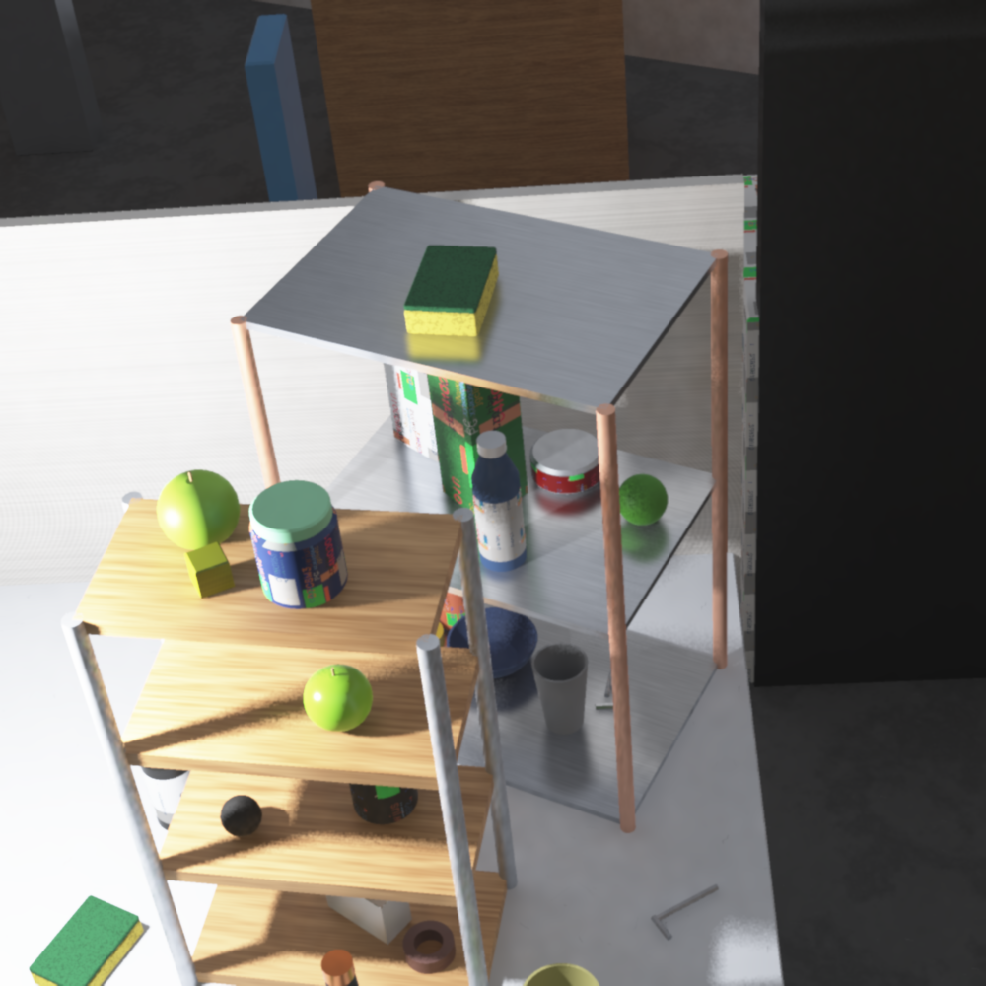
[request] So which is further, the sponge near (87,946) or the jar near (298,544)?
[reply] The sponge
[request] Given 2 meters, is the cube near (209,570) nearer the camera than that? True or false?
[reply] True
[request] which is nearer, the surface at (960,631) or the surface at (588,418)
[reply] The surface at (588,418)
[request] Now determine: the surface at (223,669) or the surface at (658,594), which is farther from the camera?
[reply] The surface at (658,594)
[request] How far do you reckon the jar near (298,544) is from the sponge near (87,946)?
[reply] Approx. 0.68 meters
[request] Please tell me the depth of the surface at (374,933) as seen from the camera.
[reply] Approx. 1.95 meters
